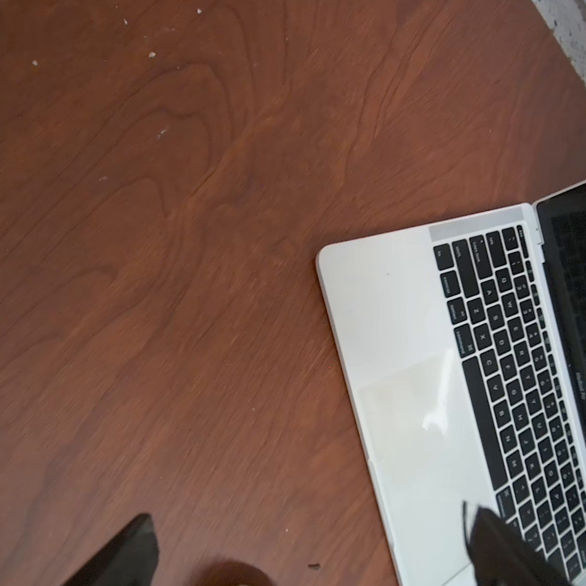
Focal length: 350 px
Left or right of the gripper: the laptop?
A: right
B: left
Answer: A
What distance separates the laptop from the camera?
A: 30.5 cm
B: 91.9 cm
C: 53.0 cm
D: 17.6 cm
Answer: A
